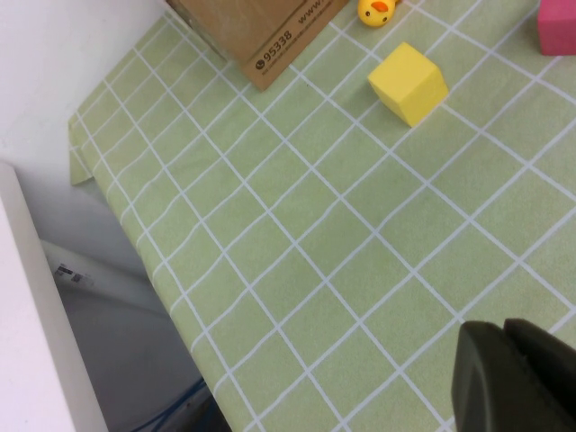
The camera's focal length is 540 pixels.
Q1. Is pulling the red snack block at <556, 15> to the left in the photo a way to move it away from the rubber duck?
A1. No

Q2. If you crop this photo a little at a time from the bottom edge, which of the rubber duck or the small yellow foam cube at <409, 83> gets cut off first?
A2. The small yellow foam cube

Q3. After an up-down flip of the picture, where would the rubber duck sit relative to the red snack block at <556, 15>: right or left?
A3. Left

